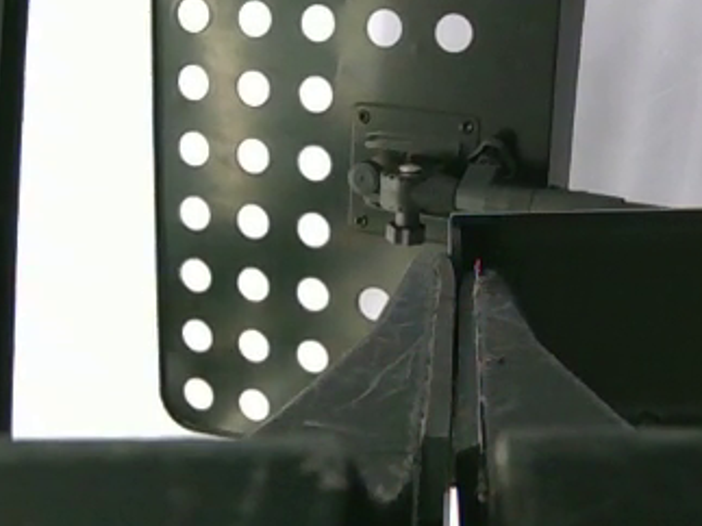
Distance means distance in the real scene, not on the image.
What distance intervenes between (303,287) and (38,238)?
13.68 inches

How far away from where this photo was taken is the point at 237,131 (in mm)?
607

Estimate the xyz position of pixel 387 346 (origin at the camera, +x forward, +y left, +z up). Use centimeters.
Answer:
(10.7, -0.4, -0.9)

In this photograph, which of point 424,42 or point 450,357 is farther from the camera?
point 424,42

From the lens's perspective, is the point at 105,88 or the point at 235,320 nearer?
the point at 235,320

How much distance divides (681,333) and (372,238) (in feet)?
1.425

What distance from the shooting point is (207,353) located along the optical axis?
66.5 cm

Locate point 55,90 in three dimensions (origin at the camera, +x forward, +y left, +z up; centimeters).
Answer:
(82.9, 24.8, 14.9)

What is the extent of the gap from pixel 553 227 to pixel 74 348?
0.775m

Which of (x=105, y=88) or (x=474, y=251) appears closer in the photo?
(x=474, y=251)

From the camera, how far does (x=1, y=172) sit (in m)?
2.358

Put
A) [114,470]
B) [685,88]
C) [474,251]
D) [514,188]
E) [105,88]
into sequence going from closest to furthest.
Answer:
[114,470]
[474,251]
[514,188]
[685,88]
[105,88]

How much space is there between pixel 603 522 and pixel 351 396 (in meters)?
0.061

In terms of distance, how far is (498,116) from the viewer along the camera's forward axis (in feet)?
1.754

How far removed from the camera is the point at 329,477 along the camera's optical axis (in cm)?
4.1

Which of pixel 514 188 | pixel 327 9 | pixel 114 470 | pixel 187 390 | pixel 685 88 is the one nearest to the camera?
pixel 114 470

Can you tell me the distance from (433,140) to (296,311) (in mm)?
153

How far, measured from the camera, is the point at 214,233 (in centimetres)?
63.5

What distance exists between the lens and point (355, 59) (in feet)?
1.841

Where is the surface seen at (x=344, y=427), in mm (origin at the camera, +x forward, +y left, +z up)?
(86, 0, -14)

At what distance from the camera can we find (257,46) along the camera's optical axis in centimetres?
58.5

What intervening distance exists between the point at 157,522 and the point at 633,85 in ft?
2.132

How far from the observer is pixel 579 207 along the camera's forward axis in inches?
19.13
